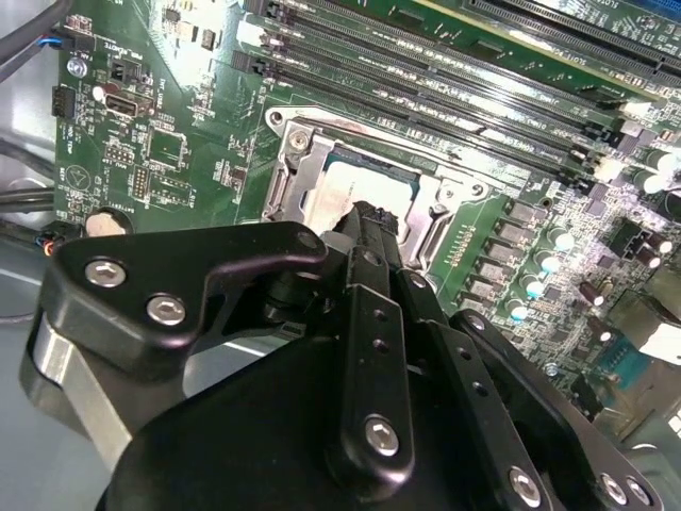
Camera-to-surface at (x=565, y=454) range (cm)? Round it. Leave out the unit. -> 9
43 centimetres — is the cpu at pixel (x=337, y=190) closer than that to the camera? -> Yes
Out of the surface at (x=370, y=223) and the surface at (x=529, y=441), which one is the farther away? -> surface at (x=370, y=223)
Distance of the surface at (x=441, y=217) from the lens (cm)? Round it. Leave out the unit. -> 19
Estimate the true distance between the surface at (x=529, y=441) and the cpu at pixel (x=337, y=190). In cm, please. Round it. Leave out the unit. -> 12
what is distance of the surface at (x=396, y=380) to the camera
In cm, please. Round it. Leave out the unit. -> 7
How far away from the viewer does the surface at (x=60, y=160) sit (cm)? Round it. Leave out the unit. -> 20
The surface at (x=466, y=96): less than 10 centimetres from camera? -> No
